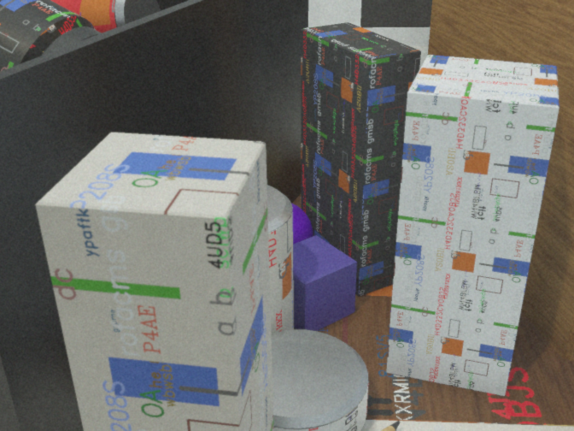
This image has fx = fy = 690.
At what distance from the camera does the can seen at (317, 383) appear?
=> ~403 mm
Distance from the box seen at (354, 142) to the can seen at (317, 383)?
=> ~173 mm
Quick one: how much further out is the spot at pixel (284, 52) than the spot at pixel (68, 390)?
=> ~190 mm
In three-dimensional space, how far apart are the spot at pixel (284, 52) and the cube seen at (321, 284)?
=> ~216 mm
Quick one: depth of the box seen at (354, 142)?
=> ~485 mm
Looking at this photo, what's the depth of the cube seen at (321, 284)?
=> ~482 mm
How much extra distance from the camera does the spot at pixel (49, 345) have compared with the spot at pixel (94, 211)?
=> ~137 mm
